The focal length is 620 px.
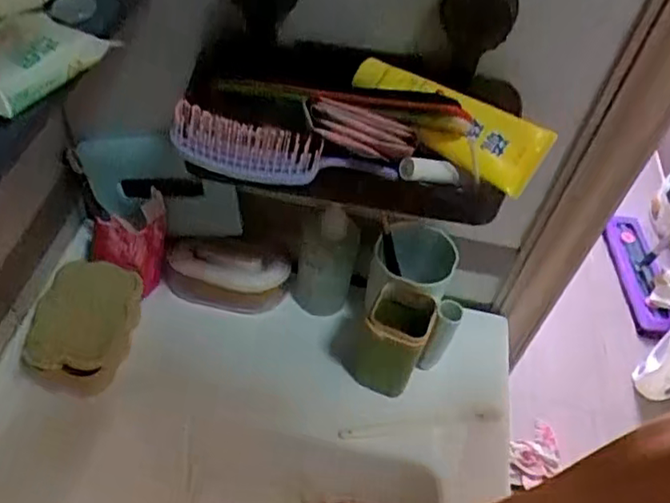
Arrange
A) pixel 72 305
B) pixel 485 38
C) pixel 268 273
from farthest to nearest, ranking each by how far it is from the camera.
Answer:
pixel 268 273, pixel 72 305, pixel 485 38

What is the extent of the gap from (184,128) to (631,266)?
1.45 m

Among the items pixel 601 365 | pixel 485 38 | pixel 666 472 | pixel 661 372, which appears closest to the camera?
pixel 666 472

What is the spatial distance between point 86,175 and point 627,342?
1509 millimetres

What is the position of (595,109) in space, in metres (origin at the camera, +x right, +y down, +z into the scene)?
(0.205, -0.112, 0.502)

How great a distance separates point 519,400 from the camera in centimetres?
168.3

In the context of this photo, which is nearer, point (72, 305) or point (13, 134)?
point (13, 134)

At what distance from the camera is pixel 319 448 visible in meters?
0.59

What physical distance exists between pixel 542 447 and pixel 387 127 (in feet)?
3.84

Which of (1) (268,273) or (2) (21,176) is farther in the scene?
(1) (268,273)

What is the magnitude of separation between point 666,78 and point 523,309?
292mm

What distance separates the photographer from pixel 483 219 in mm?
492

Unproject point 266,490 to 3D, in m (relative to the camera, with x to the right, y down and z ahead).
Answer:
(-0.064, 0.224, 0.583)

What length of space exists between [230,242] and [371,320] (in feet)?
0.60

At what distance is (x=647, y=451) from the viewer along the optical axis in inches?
15.40

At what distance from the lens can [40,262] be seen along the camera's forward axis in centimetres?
57.3

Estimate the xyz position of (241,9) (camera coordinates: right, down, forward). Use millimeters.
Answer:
(-72, -187, 478)

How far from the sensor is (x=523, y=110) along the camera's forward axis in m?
0.50

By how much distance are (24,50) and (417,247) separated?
41.0cm

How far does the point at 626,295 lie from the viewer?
1.62 meters

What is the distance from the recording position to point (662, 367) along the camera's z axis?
139.2 centimetres

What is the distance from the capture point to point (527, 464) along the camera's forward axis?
1.37 meters

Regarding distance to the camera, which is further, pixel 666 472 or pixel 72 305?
pixel 72 305
